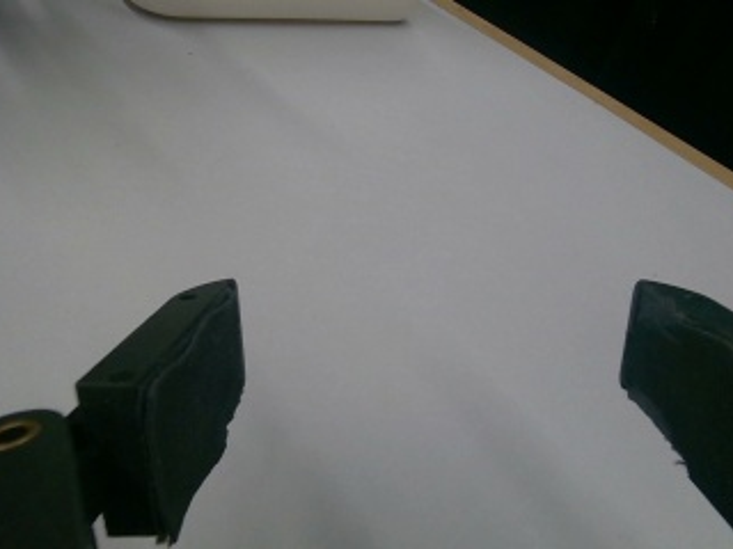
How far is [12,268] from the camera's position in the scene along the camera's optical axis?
17.3 centimetres

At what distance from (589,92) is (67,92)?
1.487 ft

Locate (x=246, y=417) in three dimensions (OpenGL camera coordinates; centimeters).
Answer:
(-3.6, -4.3, -15.3)

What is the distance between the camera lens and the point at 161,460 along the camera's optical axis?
69 mm

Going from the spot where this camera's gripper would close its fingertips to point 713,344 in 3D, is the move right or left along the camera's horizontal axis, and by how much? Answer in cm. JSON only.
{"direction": "right", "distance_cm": 3.8}

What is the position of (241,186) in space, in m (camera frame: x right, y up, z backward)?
(-0.057, 0.040, -0.230)

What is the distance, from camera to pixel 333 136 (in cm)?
27.9

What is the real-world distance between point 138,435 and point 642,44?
5.340 feet

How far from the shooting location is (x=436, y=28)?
45.1 centimetres

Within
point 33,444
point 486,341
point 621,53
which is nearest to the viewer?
point 33,444

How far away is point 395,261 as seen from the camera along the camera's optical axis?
217mm

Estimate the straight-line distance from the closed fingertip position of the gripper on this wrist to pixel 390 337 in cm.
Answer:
7.7

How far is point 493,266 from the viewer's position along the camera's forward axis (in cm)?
22.9

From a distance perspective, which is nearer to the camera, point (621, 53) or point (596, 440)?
point (596, 440)

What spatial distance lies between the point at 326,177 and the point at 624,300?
0.515ft

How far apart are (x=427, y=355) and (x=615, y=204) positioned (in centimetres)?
18.7

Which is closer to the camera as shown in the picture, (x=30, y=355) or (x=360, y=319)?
(x=30, y=355)

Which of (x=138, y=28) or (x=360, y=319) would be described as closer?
(x=360, y=319)

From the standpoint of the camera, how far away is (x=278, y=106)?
11.36 inches

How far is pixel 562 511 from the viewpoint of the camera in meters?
0.15

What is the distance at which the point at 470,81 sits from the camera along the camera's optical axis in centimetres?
38.2

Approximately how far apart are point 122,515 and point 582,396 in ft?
0.54

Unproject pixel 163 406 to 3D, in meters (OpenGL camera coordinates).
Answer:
(-0.028, -0.018, -0.069)

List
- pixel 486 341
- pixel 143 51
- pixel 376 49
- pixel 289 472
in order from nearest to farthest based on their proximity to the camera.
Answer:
pixel 289 472 → pixel 486 341 → pixel 143 51 → pixel 376 49

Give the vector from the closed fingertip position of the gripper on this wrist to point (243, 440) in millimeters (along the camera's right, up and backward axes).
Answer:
(-50, -42, -36)

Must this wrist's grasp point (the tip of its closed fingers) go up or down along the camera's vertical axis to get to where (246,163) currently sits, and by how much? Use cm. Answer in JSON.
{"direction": "up", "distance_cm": 6.0}

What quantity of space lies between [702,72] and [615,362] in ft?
5.17
